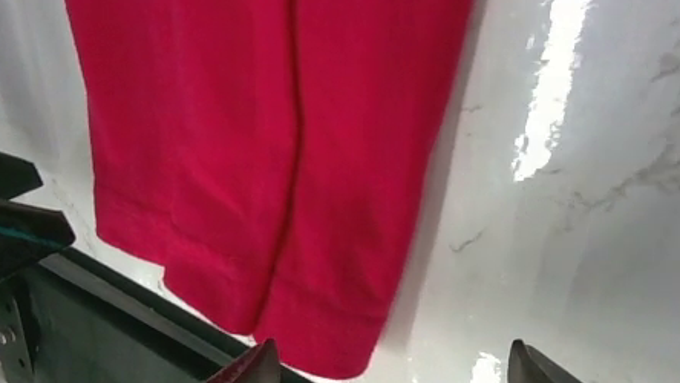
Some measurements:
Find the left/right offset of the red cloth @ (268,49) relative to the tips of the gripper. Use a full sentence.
Laterally, the red cloth lies away from the gripper tips by 3.5 cm to the left.
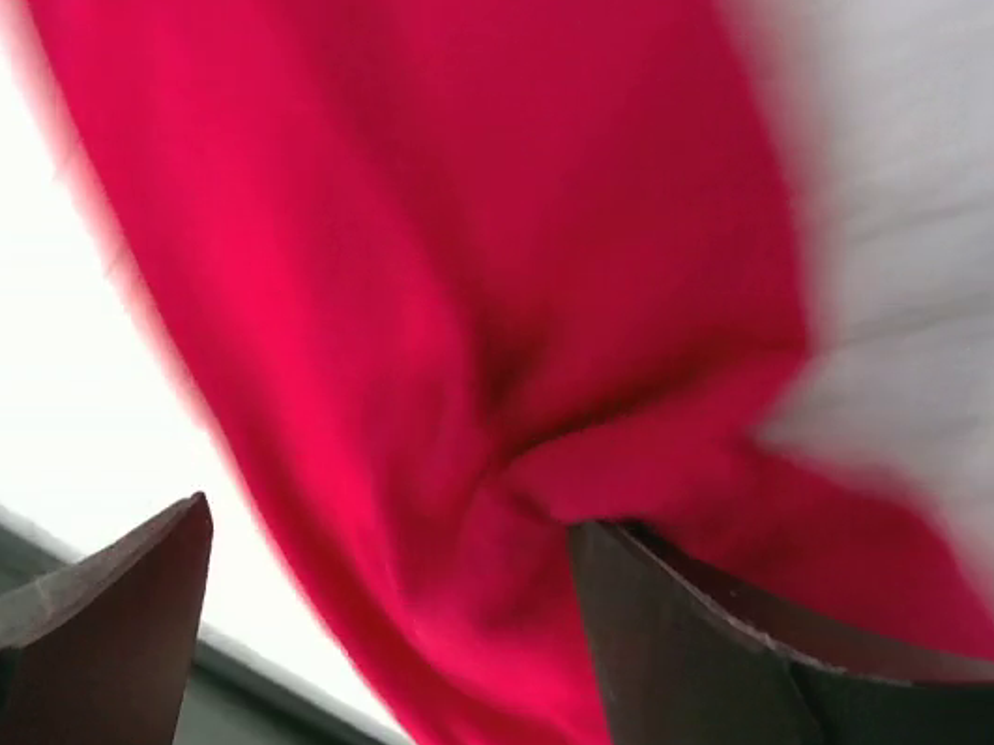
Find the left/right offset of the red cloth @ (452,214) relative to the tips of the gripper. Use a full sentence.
Laterally, the red cloth lies away from the gripper tips by 1.3 cm to the right.
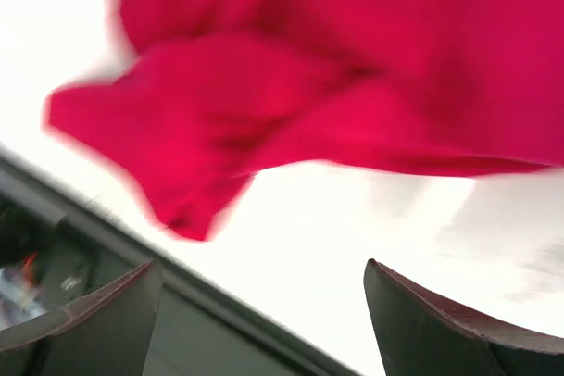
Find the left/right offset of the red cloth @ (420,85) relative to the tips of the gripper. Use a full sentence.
Laterally, the red cloth lies away from the gripper tips by 9.2 cm to the right.
